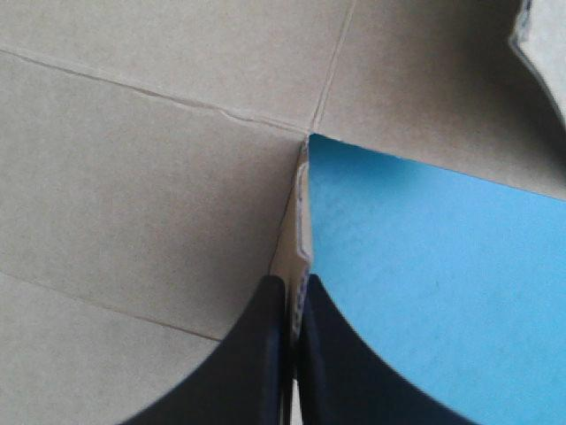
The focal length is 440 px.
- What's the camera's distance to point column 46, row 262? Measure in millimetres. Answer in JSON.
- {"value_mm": 223}
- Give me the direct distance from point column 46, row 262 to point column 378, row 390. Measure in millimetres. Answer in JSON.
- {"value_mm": 204}
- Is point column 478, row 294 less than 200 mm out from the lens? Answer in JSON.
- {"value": false}
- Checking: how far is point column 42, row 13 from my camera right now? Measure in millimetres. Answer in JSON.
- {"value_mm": 214}
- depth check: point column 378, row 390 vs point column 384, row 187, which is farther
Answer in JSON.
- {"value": "point column 384, row 187"}
